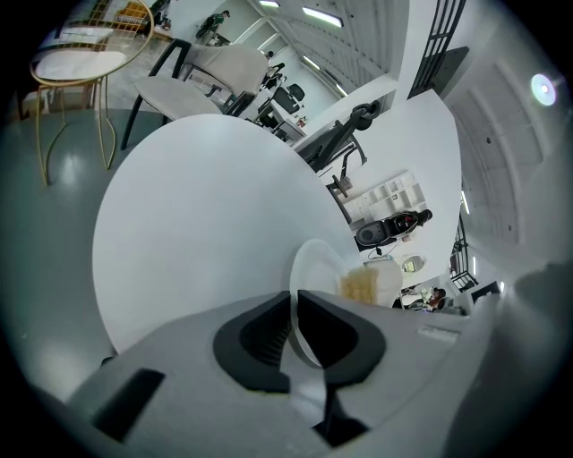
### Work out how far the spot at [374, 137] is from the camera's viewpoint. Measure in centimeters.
225.2 cm.

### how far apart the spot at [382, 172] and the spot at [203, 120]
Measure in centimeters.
315.2 cm.

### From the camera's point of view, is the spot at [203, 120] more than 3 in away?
Yes.

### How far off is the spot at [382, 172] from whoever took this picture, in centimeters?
235.1 cm.

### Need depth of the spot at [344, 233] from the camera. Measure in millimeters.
393 mm.

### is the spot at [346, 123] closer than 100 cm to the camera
Yes.

